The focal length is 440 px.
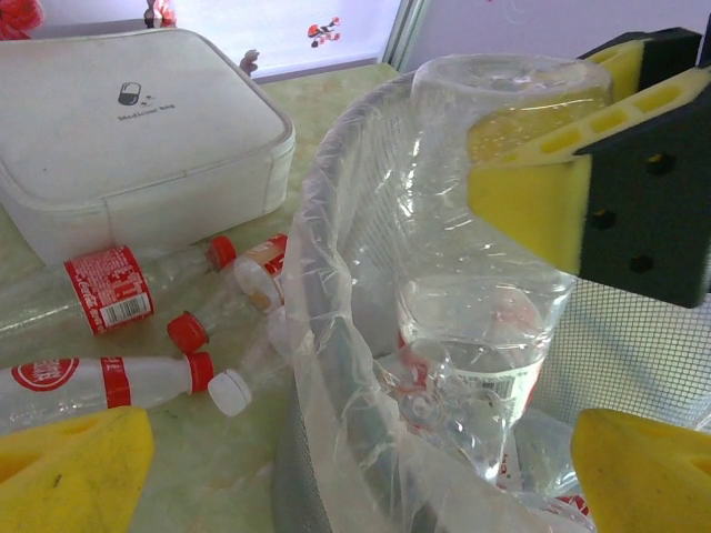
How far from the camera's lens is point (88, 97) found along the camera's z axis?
0.393m

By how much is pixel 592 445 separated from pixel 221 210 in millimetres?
395

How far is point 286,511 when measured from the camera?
317mm

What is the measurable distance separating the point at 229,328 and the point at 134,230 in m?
0.115

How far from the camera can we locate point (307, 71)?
70.5 cm

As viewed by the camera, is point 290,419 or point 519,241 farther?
point 290,419

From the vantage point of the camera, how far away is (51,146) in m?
0.347

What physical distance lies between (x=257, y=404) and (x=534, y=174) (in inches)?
11.99

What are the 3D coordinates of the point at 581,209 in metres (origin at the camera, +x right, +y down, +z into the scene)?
(0.061, -0.015, 0.118)

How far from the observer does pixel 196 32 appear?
0.505m

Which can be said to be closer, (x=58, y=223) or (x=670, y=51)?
(x=670, y=51)

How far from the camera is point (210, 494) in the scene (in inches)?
12.20

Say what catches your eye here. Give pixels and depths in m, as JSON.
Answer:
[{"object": "tabletop", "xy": [210, 472], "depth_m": 0.318}, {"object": "round translucent grey plastic bin", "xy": [317, 322], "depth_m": 0.094}, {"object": "white lidded box", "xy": [144, 133], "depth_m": 0.384}, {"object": "red-labelled bottles", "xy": [106, 291], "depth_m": 0.321}]

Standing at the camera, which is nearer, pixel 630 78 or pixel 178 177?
pixel 630 78

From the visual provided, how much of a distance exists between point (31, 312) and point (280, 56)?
508mm

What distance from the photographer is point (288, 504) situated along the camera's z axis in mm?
319

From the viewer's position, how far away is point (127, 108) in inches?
15.68

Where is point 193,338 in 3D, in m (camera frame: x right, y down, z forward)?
(-0.127, 0.057, 0.342)
